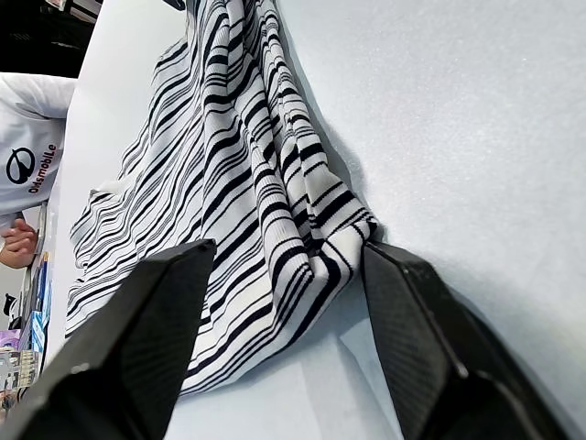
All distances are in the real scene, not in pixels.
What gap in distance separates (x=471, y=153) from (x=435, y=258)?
0.03 meters

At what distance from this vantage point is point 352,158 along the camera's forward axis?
11.3 cm

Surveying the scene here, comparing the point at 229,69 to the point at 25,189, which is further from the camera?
the point at 25,189

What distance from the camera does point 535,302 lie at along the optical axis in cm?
7.3

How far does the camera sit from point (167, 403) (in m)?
0.07

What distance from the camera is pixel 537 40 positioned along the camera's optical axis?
0.257 ft

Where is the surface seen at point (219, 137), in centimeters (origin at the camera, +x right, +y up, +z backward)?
(-4.3, 5.5, -15.6)

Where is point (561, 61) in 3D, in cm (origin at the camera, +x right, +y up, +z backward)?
(7.4, 4.8, -7.4)

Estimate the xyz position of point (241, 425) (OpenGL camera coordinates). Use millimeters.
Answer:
(-27, -95, -137)

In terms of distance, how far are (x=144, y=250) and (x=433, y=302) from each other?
0.24m

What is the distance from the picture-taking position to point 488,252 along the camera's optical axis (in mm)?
80

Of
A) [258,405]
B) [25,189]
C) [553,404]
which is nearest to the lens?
[553,404]

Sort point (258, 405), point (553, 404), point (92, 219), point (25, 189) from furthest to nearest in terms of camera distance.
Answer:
point (25, 189)
point (92, 219)
point (258, 405)
point (553, 404)

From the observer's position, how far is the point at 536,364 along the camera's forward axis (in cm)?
7.2

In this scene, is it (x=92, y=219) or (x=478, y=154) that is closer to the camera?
(x=478, y=154)

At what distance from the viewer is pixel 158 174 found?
9.40 inches

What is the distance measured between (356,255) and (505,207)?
0.04 m

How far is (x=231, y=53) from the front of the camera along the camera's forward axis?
0.16 metres

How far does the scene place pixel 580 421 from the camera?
0.07m

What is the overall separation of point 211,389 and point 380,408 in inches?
3.82

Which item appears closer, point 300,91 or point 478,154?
point 478,154

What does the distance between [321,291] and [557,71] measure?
91 mm

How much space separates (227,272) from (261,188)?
1.80 inches
